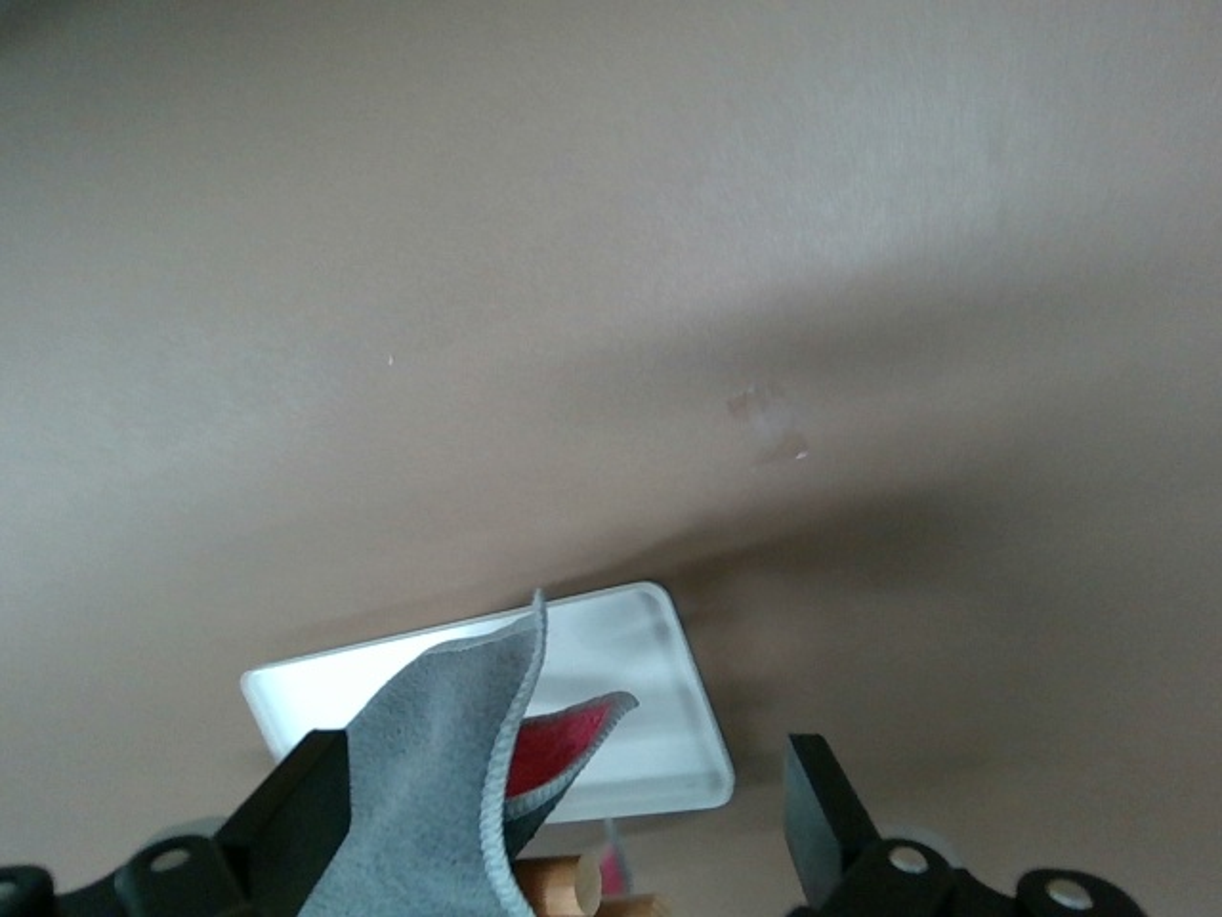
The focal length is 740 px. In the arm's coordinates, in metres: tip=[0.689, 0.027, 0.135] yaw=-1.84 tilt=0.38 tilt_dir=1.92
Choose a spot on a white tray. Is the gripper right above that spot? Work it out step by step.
White tray: at (613, 639)
Spot straight below the gripper: (702, 520)
Gap right in the image ≈ -0.036 m
Gap up in the image ≈ -0.055 m
Image right, in the arm's axes = (cos(yaw), sin(yaw)) = (cos(-1.84), sin(-1.84)) = (-0.266, -0.964)
Image up, in the arm's axes = (-sin(yaw), cos(yaw)) = (0.964, -0.266)
Move = gap right · image right + gap up · image up = -0.036 · (-0.266, -0.964) + (-0.055) · (0.964, -0.266) = (-0.043, 0.049) m
Target = tip + move = (0.689, 0.027) + (-0.043, 0.049) = (0.646, 0.076) m
Distance to move = √((-0.043)² + 0.049²) = 0.065 m
Lined up (within 0.02 m)? 0.065 ≥ 0.02, so no
